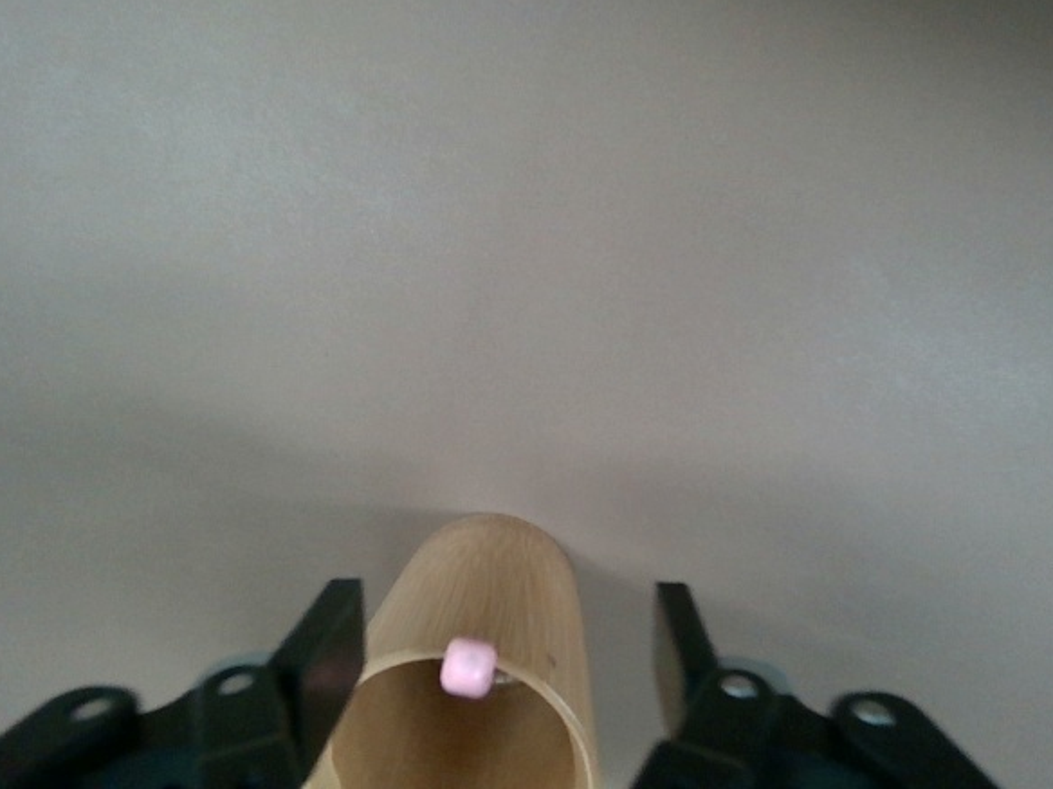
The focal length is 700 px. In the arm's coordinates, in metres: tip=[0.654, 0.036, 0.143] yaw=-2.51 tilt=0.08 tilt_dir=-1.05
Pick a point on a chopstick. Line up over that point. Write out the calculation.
Chopstick: at (469, 665)
Where the gripper would land: (529, 483)
Gap right in the picture ≈ -0.013 m
Gap up in the picture ≈ -0.019 m
Picture right, in the arm's axes = (cos(yaw), sin(yaw)) = (cos(-2.51), sin(-2.51)) = (-0.807, -0.590)
Picture up, in the arm's axes = (-sin(yaw), cos(yaw)) = (0.590, -0.807)
Move = gap right * picture right + gap up * picture up = -0.013 * (-0.807, -0.590) + (-0.019) * (0.590, -0.807) = (-0.001, 0.023) m
Target = tip + move = (0.654, 0.036) + (-0.001, 0.023) = (0.653, 0.059) m
Distance to move = sqrt((-0.001)^2 + 0.023^2) = 0.023 m
Lined up before the move (within 0.02 m)? 0.023 >= 0.02, so no
